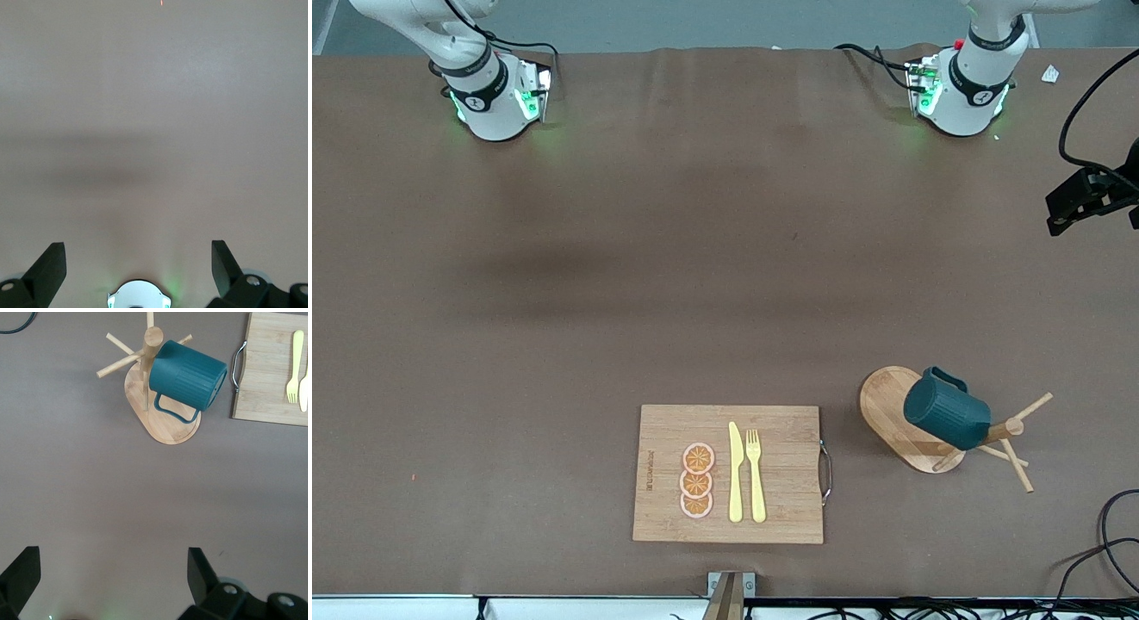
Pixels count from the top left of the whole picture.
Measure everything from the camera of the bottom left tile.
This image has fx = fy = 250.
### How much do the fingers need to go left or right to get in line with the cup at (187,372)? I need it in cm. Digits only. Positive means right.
8.7

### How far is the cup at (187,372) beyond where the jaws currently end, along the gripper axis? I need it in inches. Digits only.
7.4

